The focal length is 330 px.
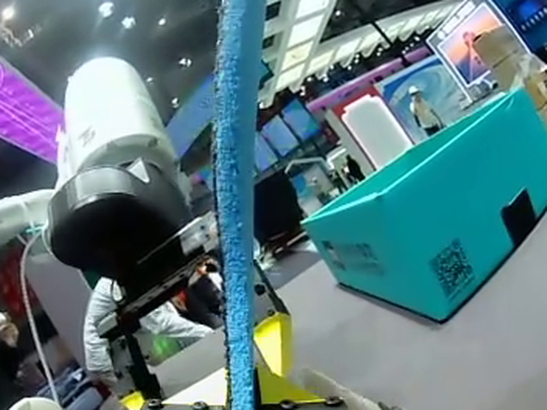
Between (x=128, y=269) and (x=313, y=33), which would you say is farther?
(x=313, y=33)

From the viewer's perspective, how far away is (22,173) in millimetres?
6222

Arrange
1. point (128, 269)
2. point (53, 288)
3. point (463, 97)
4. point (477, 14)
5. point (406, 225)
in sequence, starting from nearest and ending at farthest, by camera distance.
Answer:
point (128, 269) → point (406, 225) → point (53, 288) → point (477, 14) → point (463, 97)

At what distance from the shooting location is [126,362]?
19.2 centimetres

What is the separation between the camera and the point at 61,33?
4579 mm

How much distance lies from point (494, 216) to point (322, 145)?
8051 mm

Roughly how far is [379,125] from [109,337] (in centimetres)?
821.5

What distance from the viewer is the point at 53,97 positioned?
565.1 centimetres

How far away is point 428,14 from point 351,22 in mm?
2452

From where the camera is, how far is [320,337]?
43.7cm

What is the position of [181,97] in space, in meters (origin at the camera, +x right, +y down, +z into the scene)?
(-2.262, -2.787, 7.821)

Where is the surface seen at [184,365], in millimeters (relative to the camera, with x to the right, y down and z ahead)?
(-220, 397, 728)

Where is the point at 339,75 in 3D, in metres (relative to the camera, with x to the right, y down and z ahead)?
(1.855, -3.618, 8.544)

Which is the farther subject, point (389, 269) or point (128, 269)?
point (389, 269)

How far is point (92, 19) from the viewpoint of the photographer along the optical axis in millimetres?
4785

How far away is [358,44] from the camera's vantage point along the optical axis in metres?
8.331

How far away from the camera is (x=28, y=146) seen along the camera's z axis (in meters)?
6.039

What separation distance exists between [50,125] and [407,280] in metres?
7.871

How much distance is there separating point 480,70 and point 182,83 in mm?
7098

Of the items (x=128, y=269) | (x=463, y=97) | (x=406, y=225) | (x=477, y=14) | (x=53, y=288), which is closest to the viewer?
(x=128, y=269)

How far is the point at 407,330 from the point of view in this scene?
12.22 inches

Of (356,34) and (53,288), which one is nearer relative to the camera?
(53,288)

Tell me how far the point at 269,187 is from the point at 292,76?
10.902 feet
